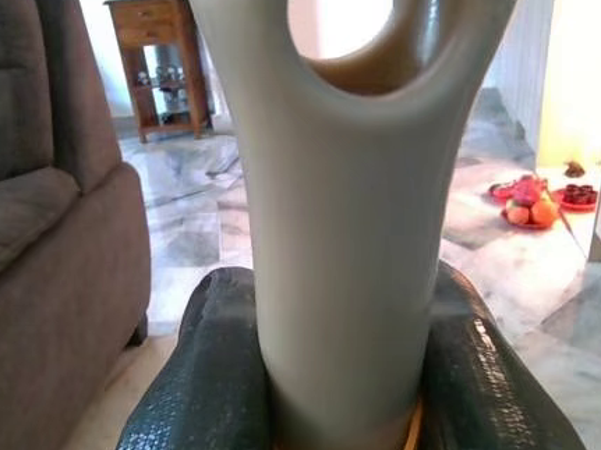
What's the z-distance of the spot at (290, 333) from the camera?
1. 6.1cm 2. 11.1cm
1
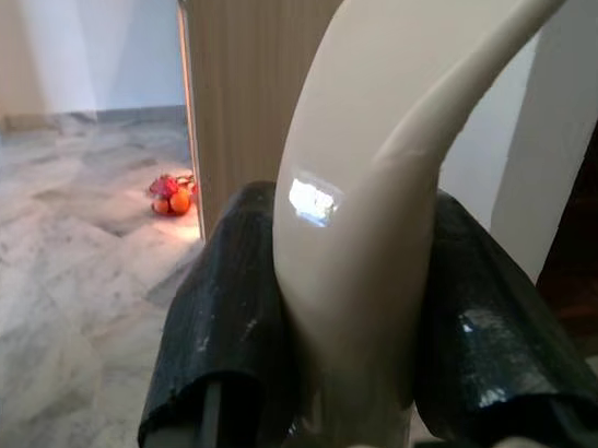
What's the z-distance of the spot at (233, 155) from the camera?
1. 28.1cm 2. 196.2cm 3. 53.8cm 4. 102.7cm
4
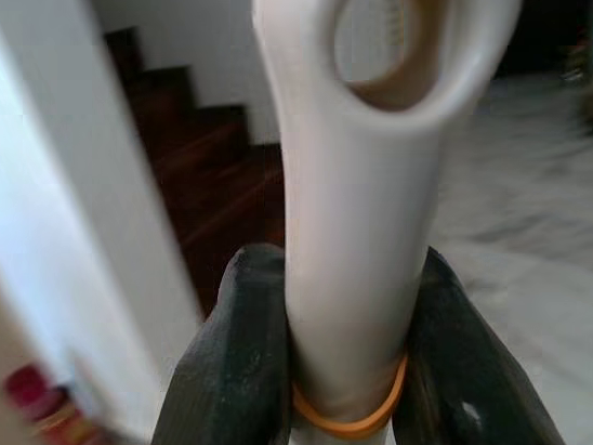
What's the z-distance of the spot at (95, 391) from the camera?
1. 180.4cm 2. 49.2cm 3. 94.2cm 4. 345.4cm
3
